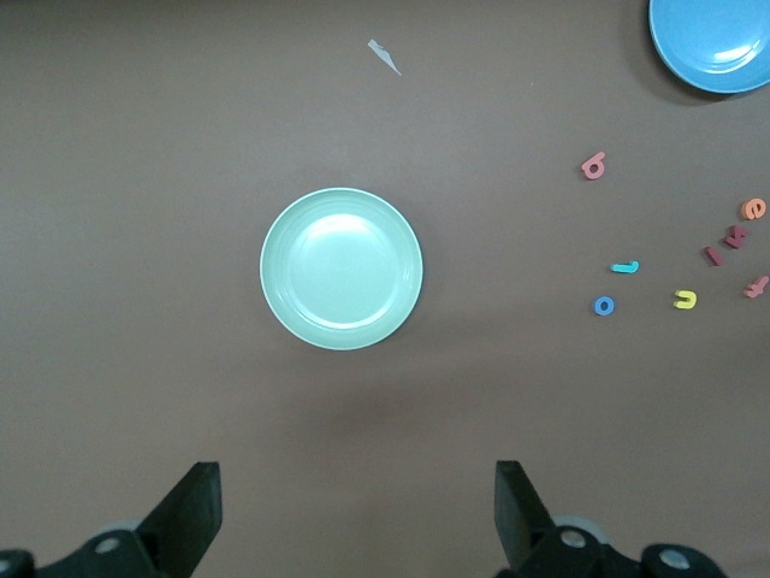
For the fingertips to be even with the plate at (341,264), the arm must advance 43 cm.
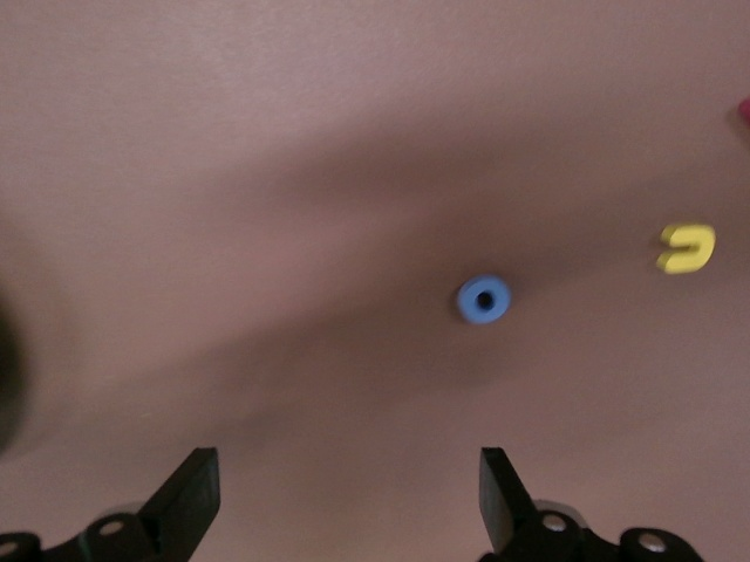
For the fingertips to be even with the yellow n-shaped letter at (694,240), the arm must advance 7 cm.
